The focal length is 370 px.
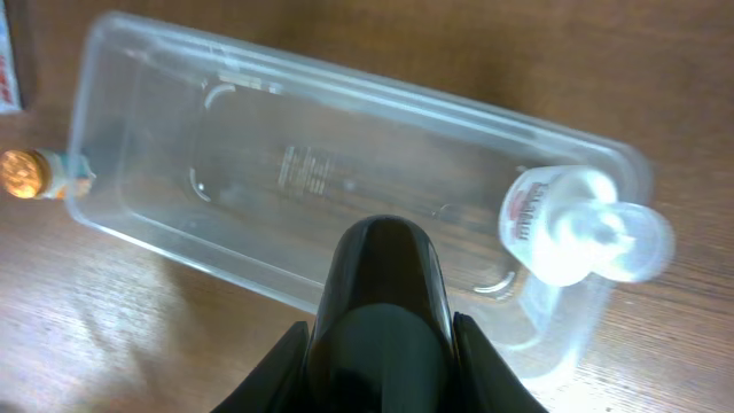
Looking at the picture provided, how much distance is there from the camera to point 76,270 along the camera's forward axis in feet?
1.199

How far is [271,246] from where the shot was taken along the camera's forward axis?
12.67 inches

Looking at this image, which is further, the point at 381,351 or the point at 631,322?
the point at 631,322

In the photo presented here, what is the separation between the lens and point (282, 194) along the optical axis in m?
0.316

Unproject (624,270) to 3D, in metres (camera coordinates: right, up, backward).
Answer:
(0.108, -0.027, -0.152)

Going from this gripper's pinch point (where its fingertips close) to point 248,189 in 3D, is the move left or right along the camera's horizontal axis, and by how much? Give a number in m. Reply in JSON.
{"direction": "left", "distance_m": 0.099}

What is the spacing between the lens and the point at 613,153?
26.5 centimetres

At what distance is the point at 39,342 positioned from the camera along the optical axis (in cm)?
38.2

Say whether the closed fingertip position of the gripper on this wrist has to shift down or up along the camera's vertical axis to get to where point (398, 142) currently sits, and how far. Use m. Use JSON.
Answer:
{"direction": "up", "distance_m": 0.084}

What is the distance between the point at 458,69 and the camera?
0.919 ft

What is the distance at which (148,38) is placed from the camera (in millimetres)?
329

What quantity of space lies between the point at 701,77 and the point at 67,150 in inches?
20.76

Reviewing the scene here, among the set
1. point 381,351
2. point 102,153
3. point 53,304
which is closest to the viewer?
point 381,351

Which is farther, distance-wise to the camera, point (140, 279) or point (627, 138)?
point (140, 279)

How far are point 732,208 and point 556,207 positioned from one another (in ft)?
0.570

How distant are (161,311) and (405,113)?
28.9 centimetres

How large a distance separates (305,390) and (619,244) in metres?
0.139

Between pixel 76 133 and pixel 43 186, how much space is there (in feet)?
0.226

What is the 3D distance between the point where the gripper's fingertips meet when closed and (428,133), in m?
0.219

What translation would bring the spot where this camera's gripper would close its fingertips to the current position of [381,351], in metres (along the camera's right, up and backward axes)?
(0.004, 0.004, 0.017)

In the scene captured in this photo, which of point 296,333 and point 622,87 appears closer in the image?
point 296,333

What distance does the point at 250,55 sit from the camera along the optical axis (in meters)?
0.312

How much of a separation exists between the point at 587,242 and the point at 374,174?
0.554ft

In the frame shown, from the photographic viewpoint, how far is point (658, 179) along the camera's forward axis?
26.0 cm

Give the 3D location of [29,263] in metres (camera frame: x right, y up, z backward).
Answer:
(-0.341, -0.059, -0.376)

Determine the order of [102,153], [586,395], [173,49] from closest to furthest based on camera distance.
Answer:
[586,395], [173,49], [102,153]

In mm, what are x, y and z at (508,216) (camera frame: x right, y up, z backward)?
(94, -7, -241)
